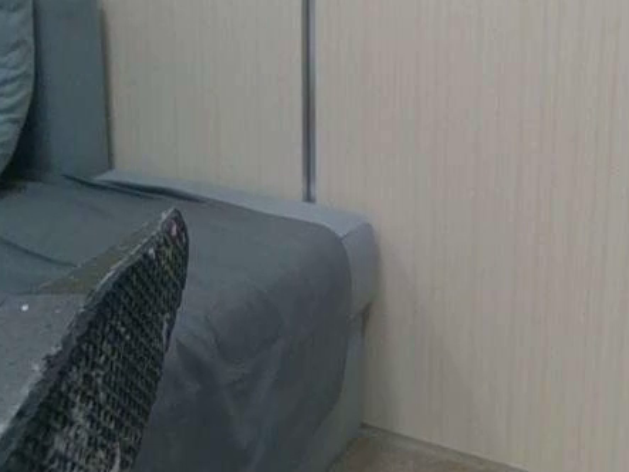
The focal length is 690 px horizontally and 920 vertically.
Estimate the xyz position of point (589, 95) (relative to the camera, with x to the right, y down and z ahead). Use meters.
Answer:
(0.365, -0.139, 0.876)

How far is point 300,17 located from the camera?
3.580ft

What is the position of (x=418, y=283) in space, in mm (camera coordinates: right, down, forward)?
(162, 56, 1062)

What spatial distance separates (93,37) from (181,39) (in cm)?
17.8

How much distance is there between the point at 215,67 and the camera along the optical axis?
119.7 centimetres

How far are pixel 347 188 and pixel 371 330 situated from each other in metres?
0.18

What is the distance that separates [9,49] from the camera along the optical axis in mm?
1182

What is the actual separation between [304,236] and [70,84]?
0.54 metres

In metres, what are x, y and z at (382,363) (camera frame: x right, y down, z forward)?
(0.113, 0.155, 1.124)

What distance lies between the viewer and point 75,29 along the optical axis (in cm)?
126.6

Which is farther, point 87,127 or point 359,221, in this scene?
point 87,127

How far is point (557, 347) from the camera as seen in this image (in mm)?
962

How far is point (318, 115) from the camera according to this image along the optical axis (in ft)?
3.63

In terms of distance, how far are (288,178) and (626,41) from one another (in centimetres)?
55.3

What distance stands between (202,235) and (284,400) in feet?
0.69

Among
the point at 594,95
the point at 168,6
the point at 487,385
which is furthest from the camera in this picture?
the point at 168,6

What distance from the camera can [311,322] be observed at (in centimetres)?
91.4

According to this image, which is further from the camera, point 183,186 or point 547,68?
point 183,186

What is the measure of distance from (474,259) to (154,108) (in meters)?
0.62

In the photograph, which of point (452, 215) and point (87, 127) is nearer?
point (452, 215)

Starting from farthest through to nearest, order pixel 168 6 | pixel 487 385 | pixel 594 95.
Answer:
pixel 168 6 > pixel 487 385 > pixel 594 95

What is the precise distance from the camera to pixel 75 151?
4.172ft

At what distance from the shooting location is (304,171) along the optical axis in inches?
44.74
